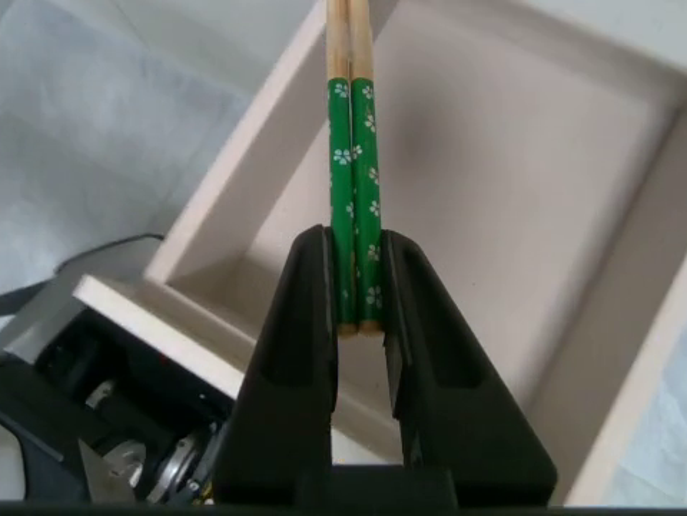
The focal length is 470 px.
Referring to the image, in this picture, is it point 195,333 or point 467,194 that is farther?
point 467,194

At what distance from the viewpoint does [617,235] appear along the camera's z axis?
0.461 metres

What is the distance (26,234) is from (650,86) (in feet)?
3.450

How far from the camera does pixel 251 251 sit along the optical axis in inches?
19.26

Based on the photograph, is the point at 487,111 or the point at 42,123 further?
the point at 42,123

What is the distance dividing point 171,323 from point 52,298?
44.9 cm

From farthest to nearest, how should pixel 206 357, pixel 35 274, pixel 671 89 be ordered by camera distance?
pixel 35 274
pixel 671 89
pixel 206 357

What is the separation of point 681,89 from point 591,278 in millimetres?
181

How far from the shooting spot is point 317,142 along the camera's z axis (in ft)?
1.638

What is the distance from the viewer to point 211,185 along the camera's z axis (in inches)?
14.30

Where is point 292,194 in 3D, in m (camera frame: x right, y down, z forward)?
(-0.054, -0.067, 0.495)

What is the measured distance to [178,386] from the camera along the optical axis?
653 mm

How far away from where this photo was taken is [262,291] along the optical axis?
0.482m

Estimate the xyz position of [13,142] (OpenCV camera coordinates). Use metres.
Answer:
(-0.696, -0.243, 0.955)

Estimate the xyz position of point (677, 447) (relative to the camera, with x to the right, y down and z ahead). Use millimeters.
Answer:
(548, 312, 799)

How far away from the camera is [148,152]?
0.926m

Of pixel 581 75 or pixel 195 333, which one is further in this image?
pixel 581 75

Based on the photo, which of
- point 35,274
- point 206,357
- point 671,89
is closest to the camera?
point 206,357

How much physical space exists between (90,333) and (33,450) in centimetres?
38.1

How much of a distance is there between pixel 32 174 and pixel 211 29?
620 millimetres

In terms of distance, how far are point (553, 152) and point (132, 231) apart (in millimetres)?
748

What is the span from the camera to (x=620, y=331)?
1.232 feet

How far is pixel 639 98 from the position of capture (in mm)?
462
